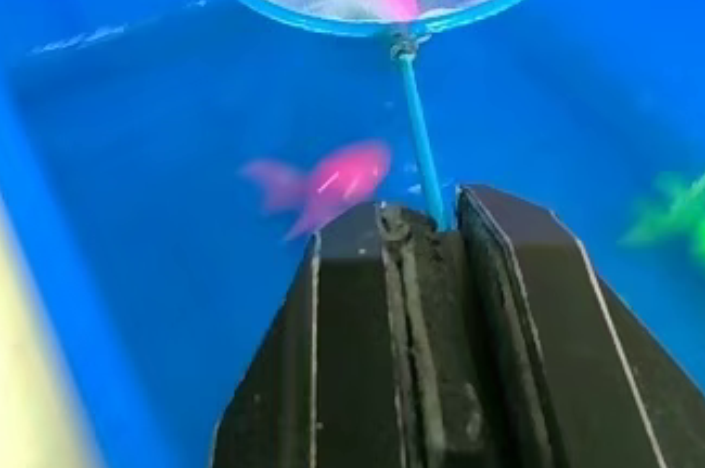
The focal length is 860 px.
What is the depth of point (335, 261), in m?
0.074
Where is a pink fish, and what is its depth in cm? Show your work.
Location: (352, 172)
Opposite edges: (264, 201), (379, 181)
Size in the image = sqrt((379 - 264)**2 + (201 - 181)**2) = 117 px
True size ~ 3.1 cm
Depth = focal length * true size / size in the image = 860 * 3.1 / 117 = 22.8 cm
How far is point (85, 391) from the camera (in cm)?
14.9
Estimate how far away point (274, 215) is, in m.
0.223
